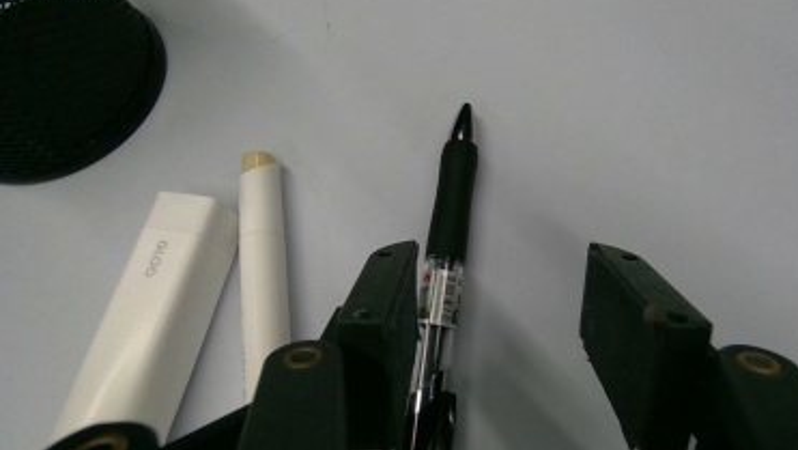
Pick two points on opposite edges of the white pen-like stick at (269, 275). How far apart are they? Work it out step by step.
Real size ~ 1.2 cm
Edges: (242, 277), (287, 274)
Apparent size = sqrt((287 - 242)**2 + (277 - 274)**2) = 45 px
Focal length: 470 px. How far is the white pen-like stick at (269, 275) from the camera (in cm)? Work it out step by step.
Depth = focal length * real size / apparent size = 470 * 1.2 / 45 = 12.5 cm
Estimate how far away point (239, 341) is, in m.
0.136
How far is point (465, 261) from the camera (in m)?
0.134
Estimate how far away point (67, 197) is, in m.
0.158
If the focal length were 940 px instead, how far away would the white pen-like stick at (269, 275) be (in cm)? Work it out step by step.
Depth = focal length * real size / apparent size = 940 * 1.2 / 45 = 25.1 cm
